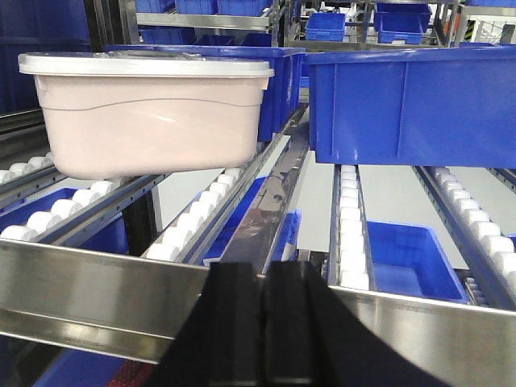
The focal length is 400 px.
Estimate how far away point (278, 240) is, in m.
0.349
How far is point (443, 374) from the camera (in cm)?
27.5
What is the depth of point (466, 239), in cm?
44.6
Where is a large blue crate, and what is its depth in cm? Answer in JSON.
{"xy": [412, 105], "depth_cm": 59.7}
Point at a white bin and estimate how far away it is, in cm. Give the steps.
Position in the image: (154, 121)
Edge pixels: (43, 117), (259, 114)
Apparent span = √((259 − 43)² + (117 − 114)²) = 216 px
Actual span ≈ 27.0 cm
Depth = focal length × actual span ÷ apparent span = 400 × 27.0 ÷ 216 = 50.0 cm
